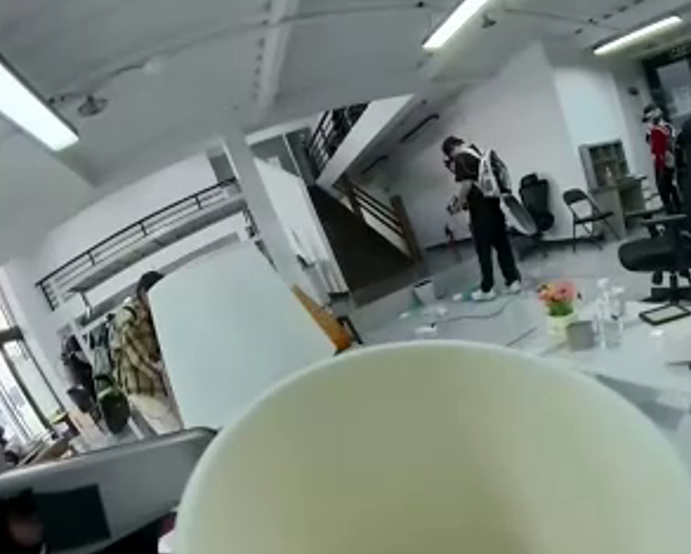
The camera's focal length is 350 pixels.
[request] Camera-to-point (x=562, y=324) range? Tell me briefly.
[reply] Point (x=562, y=324) appears at a camera distance of 42.2 inches.
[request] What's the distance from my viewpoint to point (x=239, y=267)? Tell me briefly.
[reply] Point (x=239, y=267) has a depth from the camera of 16.3 inches.
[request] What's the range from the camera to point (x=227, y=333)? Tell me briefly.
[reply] Along the camera's viewing axis, point (x=227, y=333) is 15.0 inches out.
